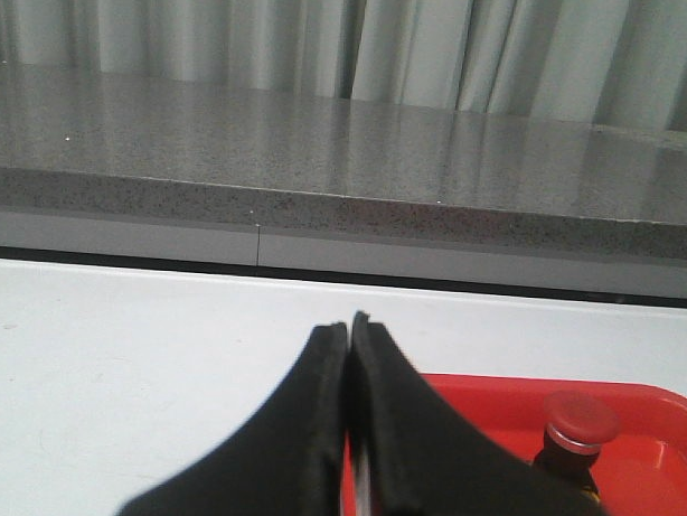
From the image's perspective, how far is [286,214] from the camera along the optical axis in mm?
543

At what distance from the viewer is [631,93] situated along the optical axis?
102.2 centimetres

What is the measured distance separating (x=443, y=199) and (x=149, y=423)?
339 mm

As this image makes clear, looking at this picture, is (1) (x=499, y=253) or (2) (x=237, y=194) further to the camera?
(1) (x=499, y=253)

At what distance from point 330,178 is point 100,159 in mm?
238

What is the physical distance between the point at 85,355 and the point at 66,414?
6.7 centimetres

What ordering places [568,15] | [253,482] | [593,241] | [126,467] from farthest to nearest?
[568,15] > [593,241] > [126,467] > [253,482]

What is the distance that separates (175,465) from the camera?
342 mm

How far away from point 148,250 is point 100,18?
2.135 feet

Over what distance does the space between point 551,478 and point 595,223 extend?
21.57 inches

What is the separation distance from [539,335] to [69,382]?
39.9cm

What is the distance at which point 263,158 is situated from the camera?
631 millimetres

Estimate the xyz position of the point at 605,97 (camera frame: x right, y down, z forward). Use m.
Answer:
(0.501, -0.306, 1.040)

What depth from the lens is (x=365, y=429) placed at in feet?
0.29

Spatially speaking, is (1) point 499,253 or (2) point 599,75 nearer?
(1) point 499,253

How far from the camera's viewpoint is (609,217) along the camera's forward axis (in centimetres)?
55.6

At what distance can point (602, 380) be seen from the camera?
465 mm

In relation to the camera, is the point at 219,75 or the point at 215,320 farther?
the point at 219,75

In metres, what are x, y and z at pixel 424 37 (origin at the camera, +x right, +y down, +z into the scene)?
(0.149, -0.405, 0.993)

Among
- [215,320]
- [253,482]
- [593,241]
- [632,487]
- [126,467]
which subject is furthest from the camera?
[593,241]

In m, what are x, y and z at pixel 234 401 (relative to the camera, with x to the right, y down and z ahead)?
(-0.078, 0.102, 0.399)

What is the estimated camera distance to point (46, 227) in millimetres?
549

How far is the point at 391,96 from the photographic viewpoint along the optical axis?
3.462 ft
